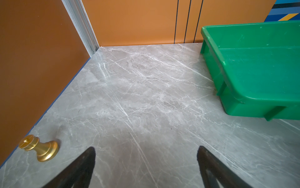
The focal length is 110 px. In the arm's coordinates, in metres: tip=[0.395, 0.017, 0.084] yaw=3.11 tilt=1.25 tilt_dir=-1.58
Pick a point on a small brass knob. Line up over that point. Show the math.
Small brass knob: pixel (39, 148)
Going straight down, the gripper lands at: (151, 170)
Error right in the picture ≈ -0.163 m
Error up in the picture ≈ 0.022 m
Picture right, in the arm's axes = (cos(yaw), sin(yaw)) = (cos(3.11), sin(3.11)) = (-1.000, 0.032)
Picture up, in the arm's axes = (-sin(yaw), cos(yaw)) = (-0.032, -1.000)
Move = error right · picture right + error up · picture up = -0.163 · (-1.000, 0.032) + 0.022 · (-0.032, -1.000) = (0.162, -0.027) m
Target = tip + move = (0.395, 0.017) + (0.162, -0.027) = (0.557, -0.010) m
Length of the move = √(0.162² + (-0.027)²) = 0.164 m
Lined up to begin with (within 0.02 m)? 0.164 ≥ 0.02, so no
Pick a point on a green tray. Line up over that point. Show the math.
Green tray: pixel (253, 68)
Going straight down, the gripper lands at: (151, 170)
Error right in the picture ≈ 0.252 m
Error up in the picture ≈ 0.183 m
Picture right, in the arm's axes = (cos(yaw), sin(yaw)) = (cos(3.11), sin(3.11)) = (-1.000, 0.032)
Picture up, in the arm's axes = (-sin(yaw), cos(yaw)) = (-0.032, -1.000)
Move = error right · picture right + error up · picture up = 0.252 · (-1.000, 0.032) + 0.183 · (-0.032, -1.000) = (-0.258, -0.175) m
Target = tip + move = (0.395, 0.017) + (-0.258, -0.175) = (0.137, -0.158) m
Length of the move = √((-0.258)² + (-0.175)²) = 0.312 m
Lined up to begin with (within 0.02 m)? 0.312 ≥ 0.02, so no
